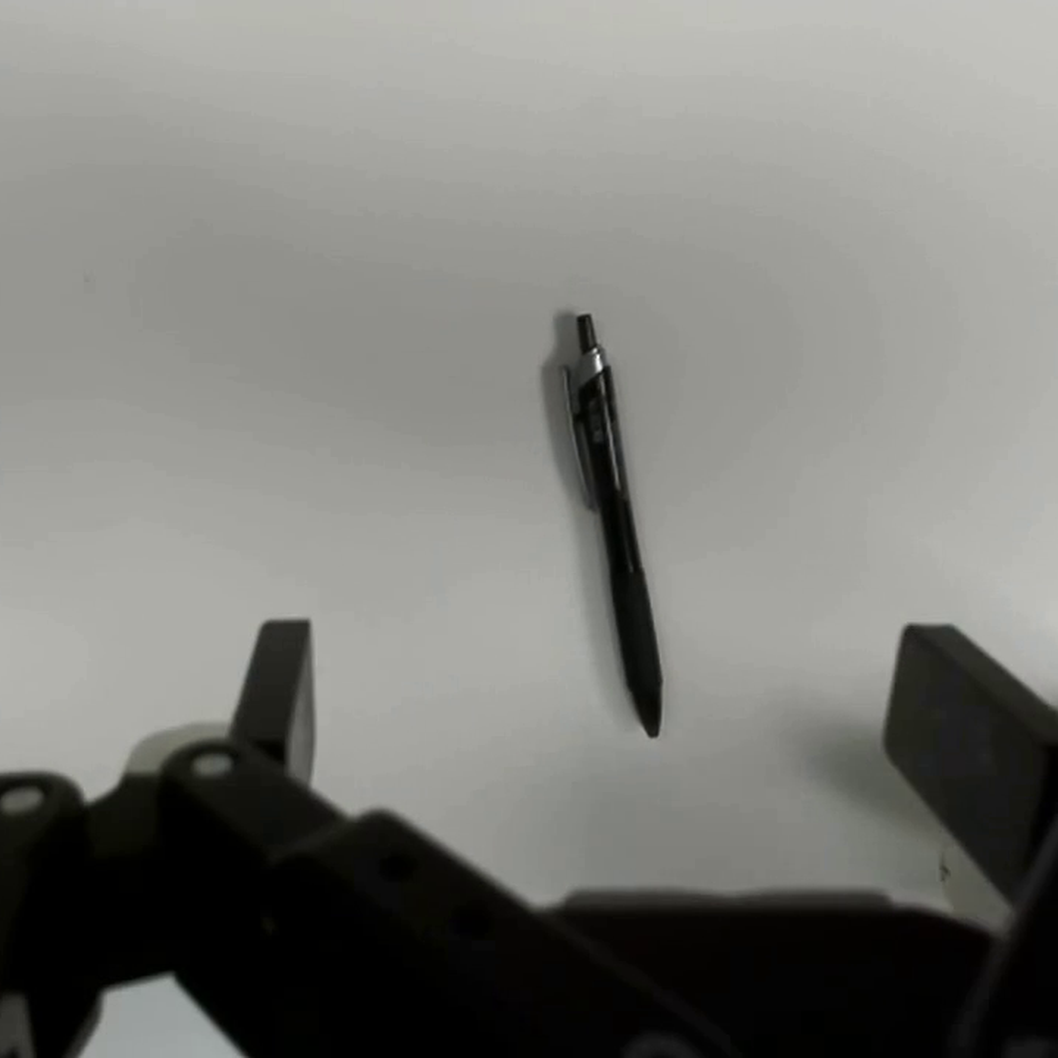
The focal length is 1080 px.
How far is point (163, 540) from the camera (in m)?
0.37
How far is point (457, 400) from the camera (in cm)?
34.2
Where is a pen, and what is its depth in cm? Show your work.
Position in the image: (612, 501)
Edge pixels: (576, 316), (647, 735)
Apparent span = √((647 - 576)² + (735 - 316)²) = 425 px
Real span ≈ 14.0 cm
Depth = focal length × real span / apparent span = 1080 × 14.0 / 425 = 35.6 cm
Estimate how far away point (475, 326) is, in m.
0.34
